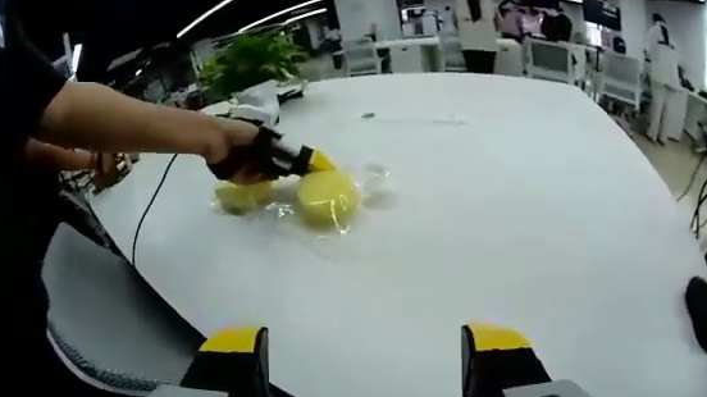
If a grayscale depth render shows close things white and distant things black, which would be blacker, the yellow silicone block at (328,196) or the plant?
The plant
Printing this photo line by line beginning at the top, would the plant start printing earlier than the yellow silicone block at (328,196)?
Yes
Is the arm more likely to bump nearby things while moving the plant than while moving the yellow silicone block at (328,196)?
Yes
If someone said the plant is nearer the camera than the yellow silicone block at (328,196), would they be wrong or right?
Wrong
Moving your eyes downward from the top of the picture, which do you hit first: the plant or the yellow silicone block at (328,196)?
The plant
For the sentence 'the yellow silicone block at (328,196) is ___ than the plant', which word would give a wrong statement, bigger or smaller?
Bigger
